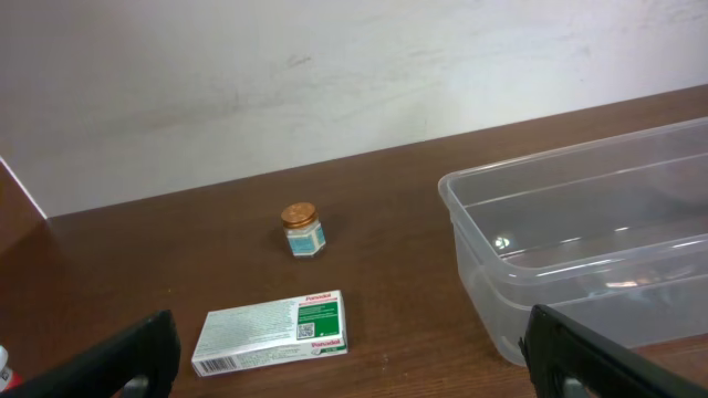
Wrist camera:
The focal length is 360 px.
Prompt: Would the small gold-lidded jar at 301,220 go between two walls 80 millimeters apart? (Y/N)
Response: Y

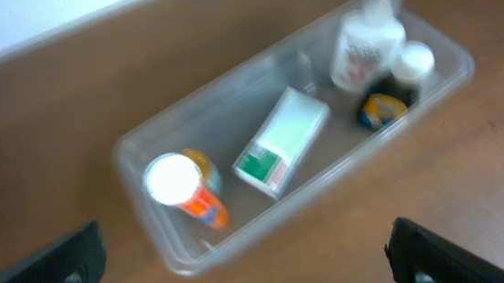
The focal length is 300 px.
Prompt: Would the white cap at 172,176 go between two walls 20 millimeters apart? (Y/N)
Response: N

